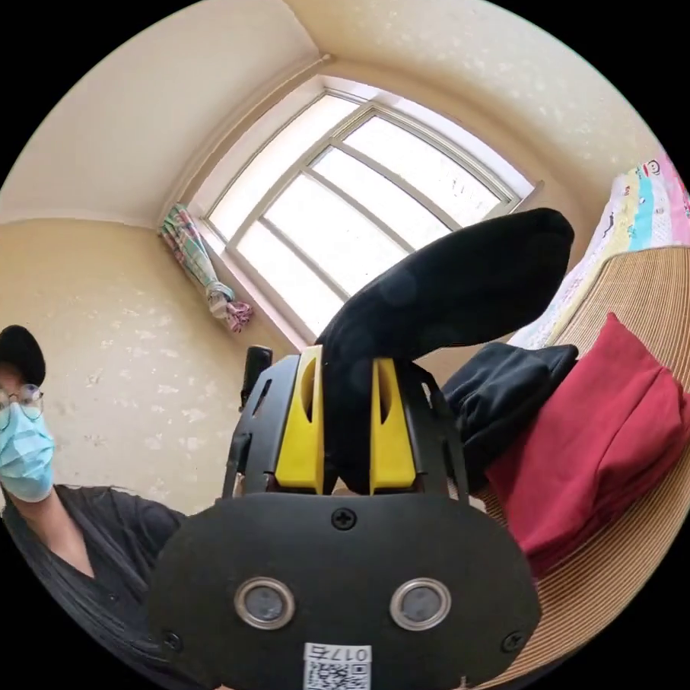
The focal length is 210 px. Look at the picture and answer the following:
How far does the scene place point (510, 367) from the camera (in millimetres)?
368

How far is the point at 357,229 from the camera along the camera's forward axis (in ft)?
3.812

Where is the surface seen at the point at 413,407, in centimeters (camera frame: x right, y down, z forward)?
(2.7, 2.5, 8.0)

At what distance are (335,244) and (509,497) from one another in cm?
133.7

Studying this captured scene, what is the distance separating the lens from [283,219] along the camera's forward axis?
1.283 metres

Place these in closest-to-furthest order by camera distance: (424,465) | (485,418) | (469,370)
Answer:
(424,465) < (485,418) < (469,370)

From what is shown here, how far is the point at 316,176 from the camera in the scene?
1157 millimetres

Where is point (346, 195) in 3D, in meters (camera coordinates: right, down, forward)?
(0.009, -0.918, 1.134)

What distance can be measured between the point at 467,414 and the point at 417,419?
0.354 metres

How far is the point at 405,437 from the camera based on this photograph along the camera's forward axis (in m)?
0.069

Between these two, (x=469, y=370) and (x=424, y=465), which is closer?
(x=424, y=465)

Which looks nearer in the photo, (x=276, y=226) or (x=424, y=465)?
(x=424, y=465)

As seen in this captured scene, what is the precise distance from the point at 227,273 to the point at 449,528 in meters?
1.574

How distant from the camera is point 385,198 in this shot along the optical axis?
108.9 cm

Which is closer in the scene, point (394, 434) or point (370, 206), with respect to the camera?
point (394, 434)

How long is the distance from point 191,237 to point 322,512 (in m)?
1.771

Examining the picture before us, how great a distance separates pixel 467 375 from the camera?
490 mm

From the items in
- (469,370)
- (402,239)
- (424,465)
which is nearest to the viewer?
(424,465)

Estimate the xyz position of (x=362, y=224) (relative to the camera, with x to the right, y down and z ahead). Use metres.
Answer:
(0.102, -0.707, 1.151)

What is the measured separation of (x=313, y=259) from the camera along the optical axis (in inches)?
49.81

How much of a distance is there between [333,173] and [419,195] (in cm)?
57.0

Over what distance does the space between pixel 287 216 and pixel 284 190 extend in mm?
222

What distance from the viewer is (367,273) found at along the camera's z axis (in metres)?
1.190
